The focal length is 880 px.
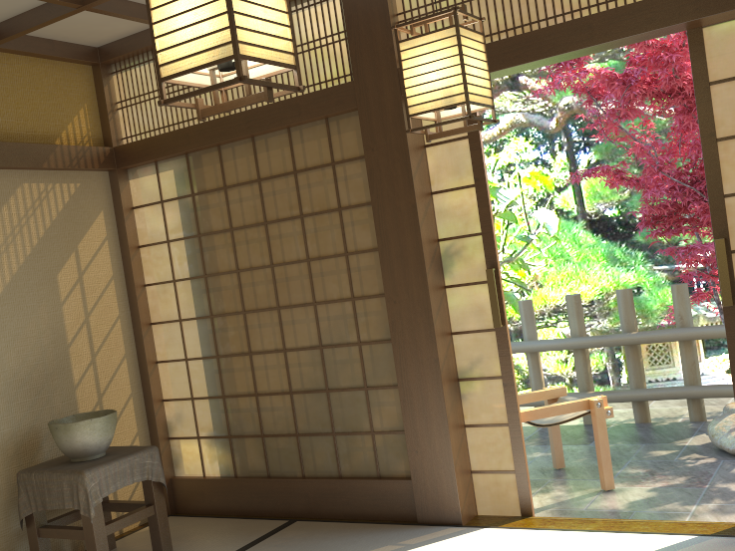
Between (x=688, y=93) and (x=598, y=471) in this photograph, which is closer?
(x=598, y=471)

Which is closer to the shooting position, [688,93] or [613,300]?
[688,93]

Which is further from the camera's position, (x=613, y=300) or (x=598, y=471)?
(x=613, y=300)

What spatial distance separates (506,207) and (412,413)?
6147mm

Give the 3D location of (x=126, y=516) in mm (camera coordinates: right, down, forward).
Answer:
(-1255, 1255, 4523)

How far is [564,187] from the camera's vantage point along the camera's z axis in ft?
33.7

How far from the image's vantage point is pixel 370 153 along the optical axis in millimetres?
4629

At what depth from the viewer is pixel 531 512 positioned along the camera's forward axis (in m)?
4.56

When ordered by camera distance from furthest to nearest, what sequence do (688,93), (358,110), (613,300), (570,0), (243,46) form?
(613,300)
(688,93)
(358,110)
(570,0)
(243,46)

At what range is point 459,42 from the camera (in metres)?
2.79

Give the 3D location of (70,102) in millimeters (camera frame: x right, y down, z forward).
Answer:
(-1816, -1060, 5376)

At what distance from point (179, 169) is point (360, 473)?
7.01 feet

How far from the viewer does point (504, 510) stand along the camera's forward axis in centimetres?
464

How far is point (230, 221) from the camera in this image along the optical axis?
5233mm

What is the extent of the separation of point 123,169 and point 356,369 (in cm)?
203

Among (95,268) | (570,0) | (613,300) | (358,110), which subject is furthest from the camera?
(613,300)

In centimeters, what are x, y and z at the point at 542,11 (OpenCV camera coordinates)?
(82, -124, 422)

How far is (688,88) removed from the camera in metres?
6.30

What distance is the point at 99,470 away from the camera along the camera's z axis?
437cm

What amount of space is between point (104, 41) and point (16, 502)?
2785 millimetres

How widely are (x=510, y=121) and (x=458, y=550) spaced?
23.1ft

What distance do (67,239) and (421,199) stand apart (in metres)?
2.17

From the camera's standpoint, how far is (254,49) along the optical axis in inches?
72.6
